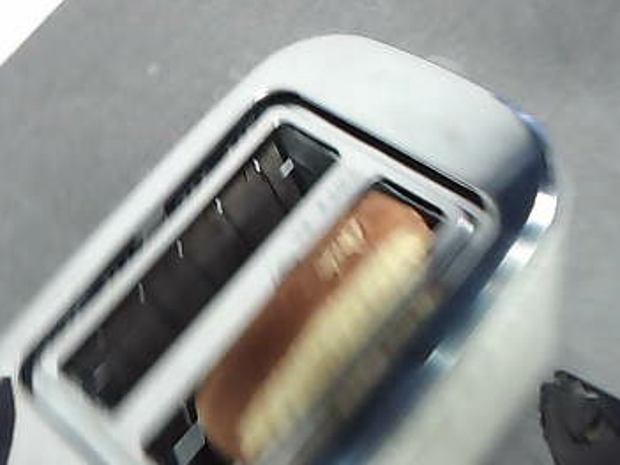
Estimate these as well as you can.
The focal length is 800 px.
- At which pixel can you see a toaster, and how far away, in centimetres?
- [481, 152], 31 centimeters
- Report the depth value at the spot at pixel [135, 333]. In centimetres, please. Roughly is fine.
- Approximately 32 centimeters.
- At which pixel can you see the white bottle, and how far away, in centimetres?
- No white bottle in this image.
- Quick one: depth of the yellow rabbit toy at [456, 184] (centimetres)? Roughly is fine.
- No yellow rabbit toy visible.
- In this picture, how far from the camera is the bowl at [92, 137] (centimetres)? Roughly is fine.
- Not in view.
